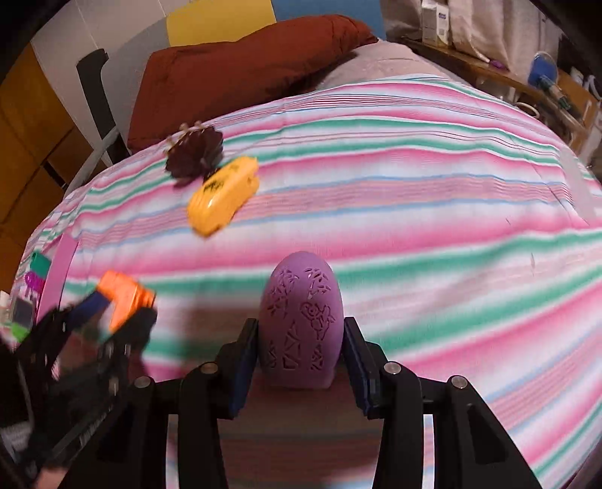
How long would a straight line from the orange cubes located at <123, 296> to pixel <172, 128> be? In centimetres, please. 38.9 cm.
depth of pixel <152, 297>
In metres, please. 0.145 m.
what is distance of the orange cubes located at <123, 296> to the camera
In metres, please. 0.130 m.
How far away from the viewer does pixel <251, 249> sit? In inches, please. 6.3 in.
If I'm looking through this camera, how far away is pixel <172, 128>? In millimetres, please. 352 mm.
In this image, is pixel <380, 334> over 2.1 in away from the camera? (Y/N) Y.
